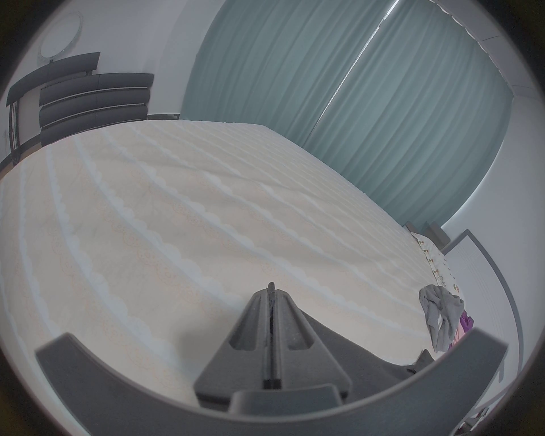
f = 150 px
When the spot at pixel (x=280, y=169) and the spot at pixel (x=373, y=328) are compared by distance to the camera, the closer is the spot at pixel (x=373, y=328).
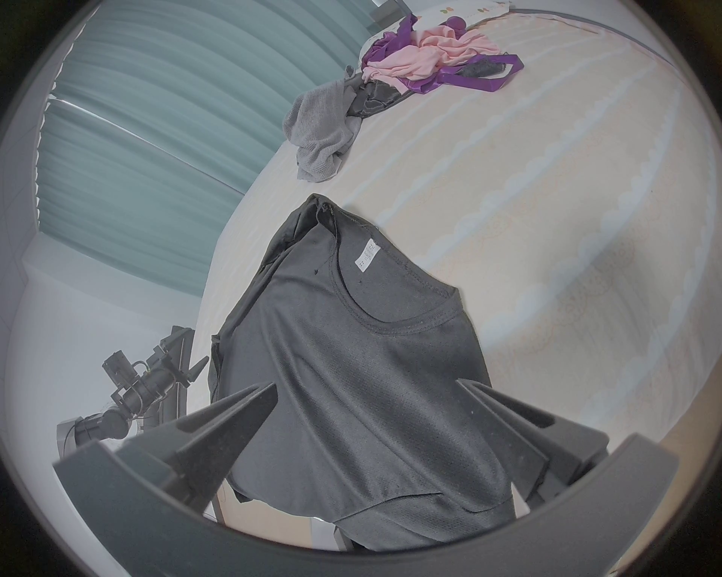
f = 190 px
When the spot at pixel (x=467, y=130) and the spot at pixel (x=488, y=173) are compared by distance to the camera, the closer is the spot at pixel (x=488, y=173).
